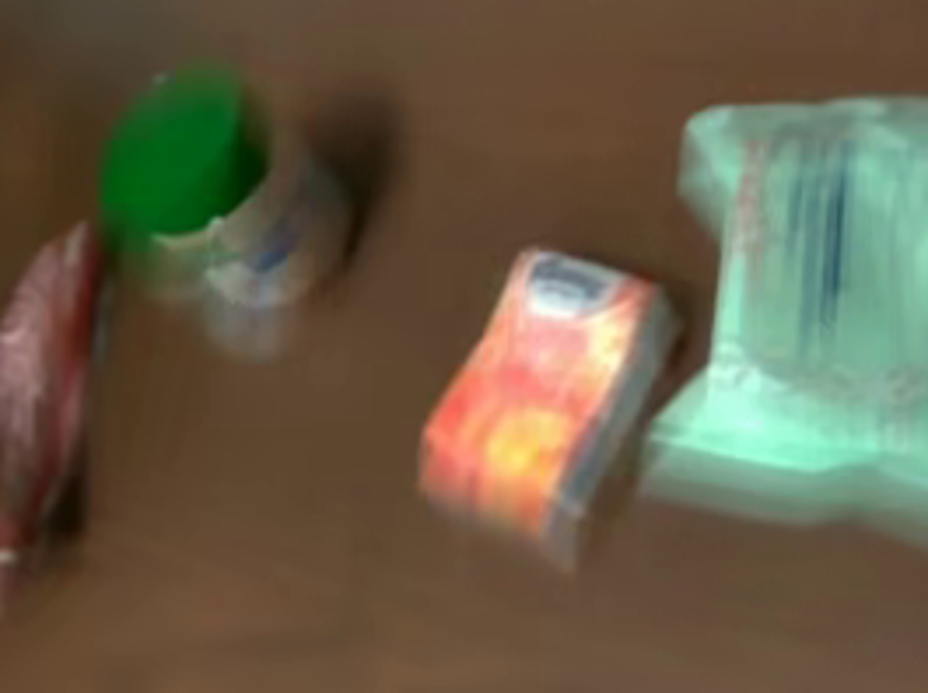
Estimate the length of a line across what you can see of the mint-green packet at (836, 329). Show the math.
Physical size ≈ 12.3 cm
Edges: (815, 520), (863, 99)
Apparent size = √((863 - 815)² + (520 - 99)²) = 424 px
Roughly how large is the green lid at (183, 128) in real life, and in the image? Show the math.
Physical size ≈ 6.1 cm
Edges: (183, 71), (183, 232)
Apparent size = 232 - 71 = 161 px
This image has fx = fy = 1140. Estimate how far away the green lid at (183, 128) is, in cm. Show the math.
Distance from the camera = focal length × physical size / apparent size = 1140 × 6.1 / 161 = 43.2 cm
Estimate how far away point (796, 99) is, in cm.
38.4
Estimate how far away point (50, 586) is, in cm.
43.4
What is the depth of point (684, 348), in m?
0.356
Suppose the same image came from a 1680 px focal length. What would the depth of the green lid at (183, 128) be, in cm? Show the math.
Distance from the camera = focal length × physical size / apparent size = 1680 × 6.1 / 161 = 63.7 cm
